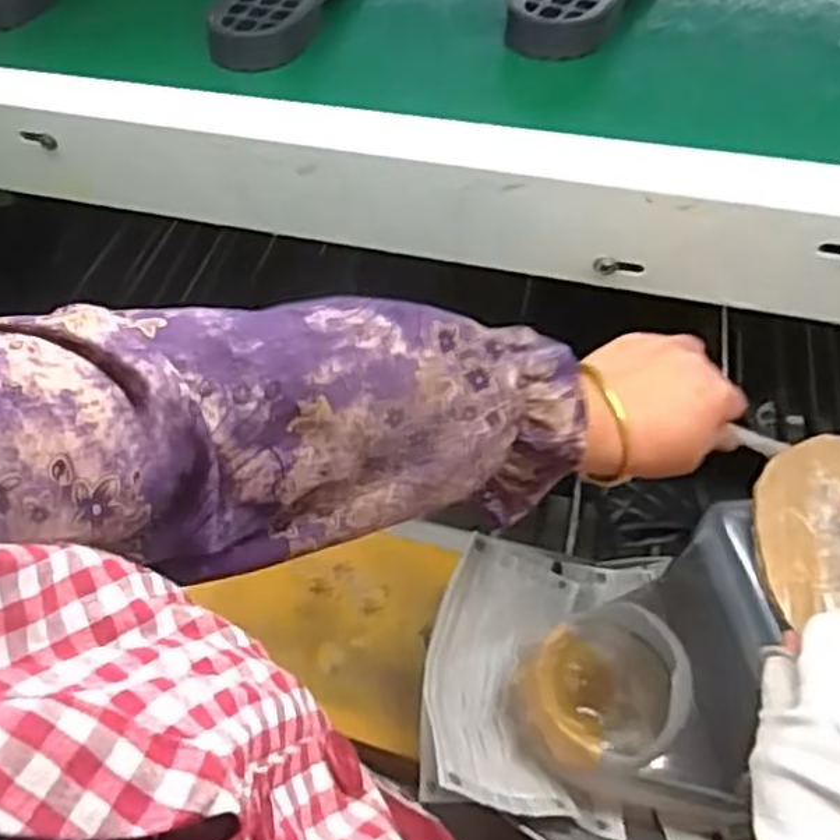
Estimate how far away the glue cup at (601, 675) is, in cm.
52.1
